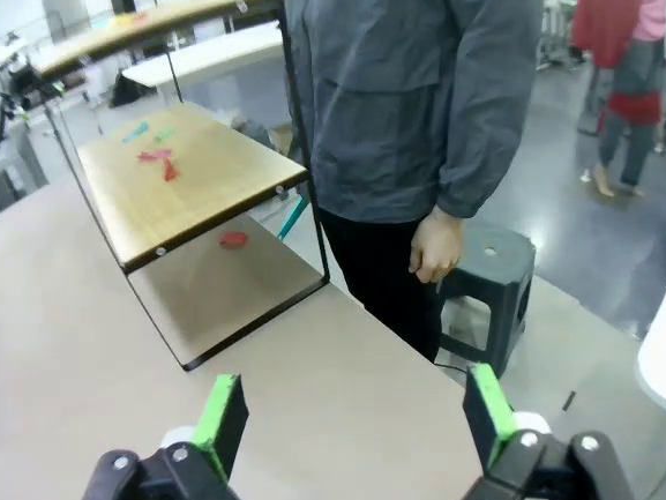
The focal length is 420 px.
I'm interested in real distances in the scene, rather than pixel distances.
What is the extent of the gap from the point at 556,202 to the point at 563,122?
1.034 meters

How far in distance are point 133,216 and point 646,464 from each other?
1.418m

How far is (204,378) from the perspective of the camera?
442 millimetres

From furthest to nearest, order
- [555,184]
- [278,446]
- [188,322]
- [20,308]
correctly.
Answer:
1. [555,184]
2. [20,308]
3. [188,322]
4. [278,446]

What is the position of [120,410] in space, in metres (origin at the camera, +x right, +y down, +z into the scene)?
(-0.247, 0.185, 0.422)

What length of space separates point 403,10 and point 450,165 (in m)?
0.217

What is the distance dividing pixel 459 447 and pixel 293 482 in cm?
14.9

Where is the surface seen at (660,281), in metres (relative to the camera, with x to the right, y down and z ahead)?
(1.384, 0.120, 1.394)

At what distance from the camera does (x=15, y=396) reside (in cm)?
45.9

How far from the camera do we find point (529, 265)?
3.660 ft

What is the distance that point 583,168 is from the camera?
6.902ft

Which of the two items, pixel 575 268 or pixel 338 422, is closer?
pixel 338 422

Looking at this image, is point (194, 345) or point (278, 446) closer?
point (278, 446)

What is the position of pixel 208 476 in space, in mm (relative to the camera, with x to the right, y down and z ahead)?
(-27, 48, 78)

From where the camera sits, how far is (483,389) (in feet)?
0.379

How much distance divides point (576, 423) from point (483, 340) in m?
0.418

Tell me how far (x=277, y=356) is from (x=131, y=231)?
0.206 meters

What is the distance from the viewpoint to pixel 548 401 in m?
1.153

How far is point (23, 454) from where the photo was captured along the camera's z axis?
38.0cm

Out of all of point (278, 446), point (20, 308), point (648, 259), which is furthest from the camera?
point (648, 259)

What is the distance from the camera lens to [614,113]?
1533 millimetres

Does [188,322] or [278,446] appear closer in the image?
[278,446]

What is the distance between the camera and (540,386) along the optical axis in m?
1.201
